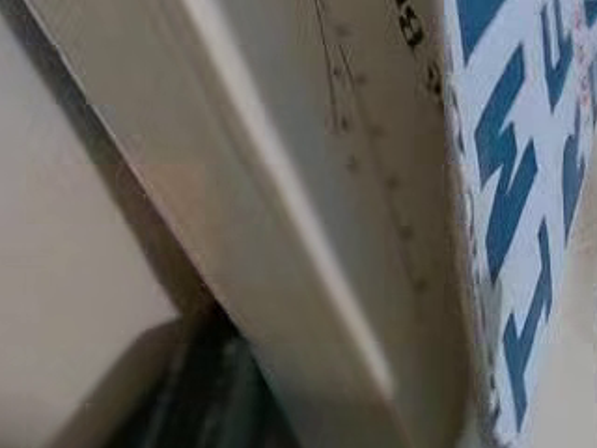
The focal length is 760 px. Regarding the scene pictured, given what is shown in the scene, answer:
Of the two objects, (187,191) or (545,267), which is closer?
(187,191)

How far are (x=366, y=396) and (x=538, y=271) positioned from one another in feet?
0.159

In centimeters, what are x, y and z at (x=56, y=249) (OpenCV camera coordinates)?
(-2.6, 0.3, 8.7)

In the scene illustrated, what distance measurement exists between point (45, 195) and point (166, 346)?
21 millimetres

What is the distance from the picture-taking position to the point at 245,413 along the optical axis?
7.9 cm

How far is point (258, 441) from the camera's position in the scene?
0.083 metres

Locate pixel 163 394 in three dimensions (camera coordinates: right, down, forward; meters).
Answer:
(-0.013, 0.017, 0.080)

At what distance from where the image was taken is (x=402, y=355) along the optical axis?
0.085 m

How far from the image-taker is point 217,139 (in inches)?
2.66

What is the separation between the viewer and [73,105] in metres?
0.086

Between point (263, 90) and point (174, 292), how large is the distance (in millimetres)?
31

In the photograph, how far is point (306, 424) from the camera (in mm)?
90

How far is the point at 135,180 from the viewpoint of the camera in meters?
0.087

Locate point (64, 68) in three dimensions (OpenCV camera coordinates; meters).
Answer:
(-0.025, -0.017, 0.085)

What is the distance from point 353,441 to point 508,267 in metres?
0.032

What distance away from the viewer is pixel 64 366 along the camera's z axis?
0.077 m

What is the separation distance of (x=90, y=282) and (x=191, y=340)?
0.012 metres

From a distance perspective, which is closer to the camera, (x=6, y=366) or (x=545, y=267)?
(x=6, y=366)

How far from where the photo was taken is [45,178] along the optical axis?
0.085 meters

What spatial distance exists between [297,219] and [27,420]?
3.1 centimetres
